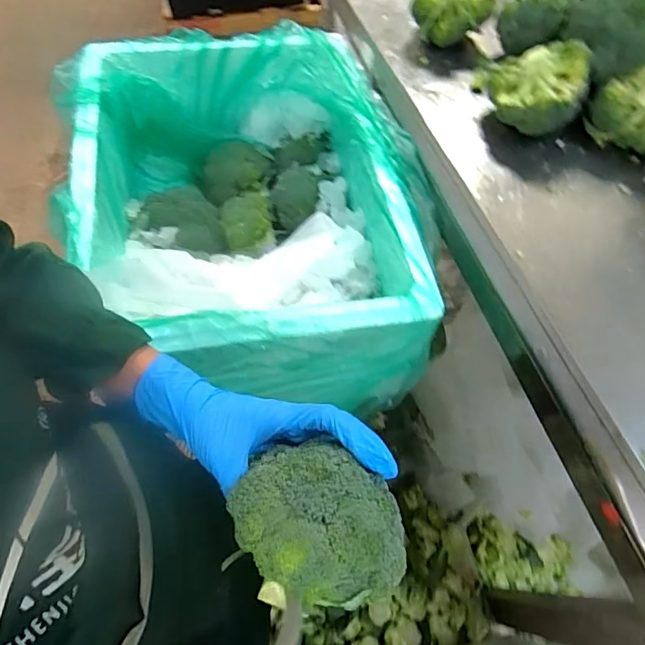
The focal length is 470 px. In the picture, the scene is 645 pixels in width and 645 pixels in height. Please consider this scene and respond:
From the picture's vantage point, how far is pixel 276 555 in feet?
0.886

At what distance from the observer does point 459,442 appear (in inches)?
36.99

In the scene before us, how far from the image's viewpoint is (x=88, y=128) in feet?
2.044

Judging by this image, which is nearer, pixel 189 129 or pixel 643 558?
pixel 643 558

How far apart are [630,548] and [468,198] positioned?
0.401 metres

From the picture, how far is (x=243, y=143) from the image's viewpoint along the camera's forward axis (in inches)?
31.61

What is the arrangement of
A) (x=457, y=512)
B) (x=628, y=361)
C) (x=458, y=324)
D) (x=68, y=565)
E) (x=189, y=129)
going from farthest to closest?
(x=458, y=324), (x=457, y=512), (x=189, y=129), (x=628, y=361), (x=68, y=565)

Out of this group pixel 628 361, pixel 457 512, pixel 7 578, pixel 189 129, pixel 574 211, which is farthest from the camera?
pixel 457 512

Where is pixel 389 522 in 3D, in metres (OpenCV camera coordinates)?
(0.043, 0.127, 0.297)

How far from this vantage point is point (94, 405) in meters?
0.355

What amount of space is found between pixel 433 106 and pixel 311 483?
58.2 cm

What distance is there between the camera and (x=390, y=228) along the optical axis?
1.955ft

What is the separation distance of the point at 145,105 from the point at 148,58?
0.218ft

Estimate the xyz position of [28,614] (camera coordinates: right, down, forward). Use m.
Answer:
(-0.174, 0.173, 0.276)

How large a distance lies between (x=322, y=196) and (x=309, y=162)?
0.314 feet

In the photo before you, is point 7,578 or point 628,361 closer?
point 7,578

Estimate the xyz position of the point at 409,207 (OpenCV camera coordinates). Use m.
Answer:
(0.110, -0.146, 0.592)

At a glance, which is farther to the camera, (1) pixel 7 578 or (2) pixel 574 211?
(2) pixel 574 211

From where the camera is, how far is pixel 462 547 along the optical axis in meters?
0.867

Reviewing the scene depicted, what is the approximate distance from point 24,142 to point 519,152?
5.717ft

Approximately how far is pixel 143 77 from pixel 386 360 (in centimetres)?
53.0

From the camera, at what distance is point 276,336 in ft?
1.663

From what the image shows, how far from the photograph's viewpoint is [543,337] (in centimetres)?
48.3
